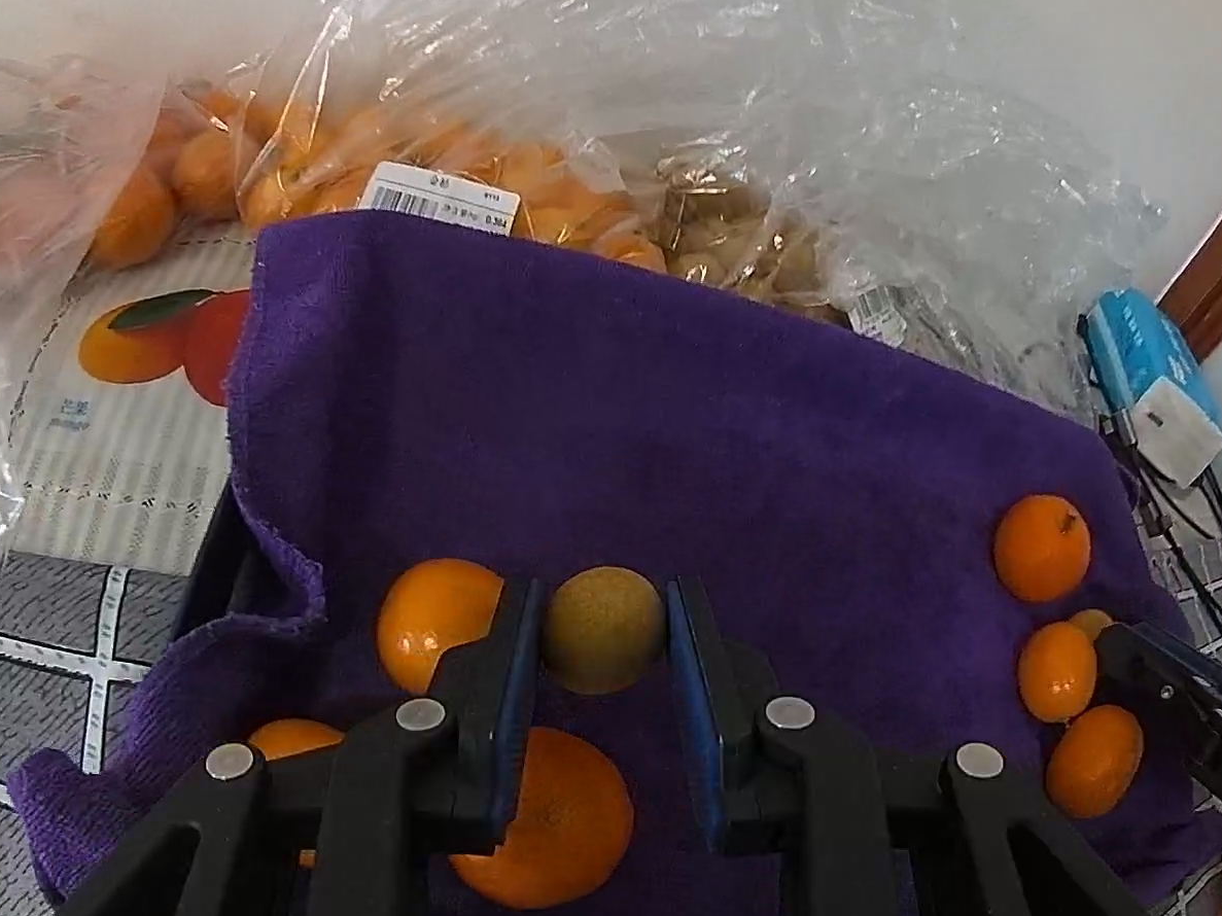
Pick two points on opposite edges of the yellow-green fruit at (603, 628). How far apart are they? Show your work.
Real size: about 2.4 cm
Opposite edges: (603, 566), (603, 695)
Size in pixels = 695 - 566 = 129 px
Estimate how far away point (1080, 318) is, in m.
0.378
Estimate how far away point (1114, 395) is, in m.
0.333
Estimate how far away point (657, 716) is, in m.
0.147
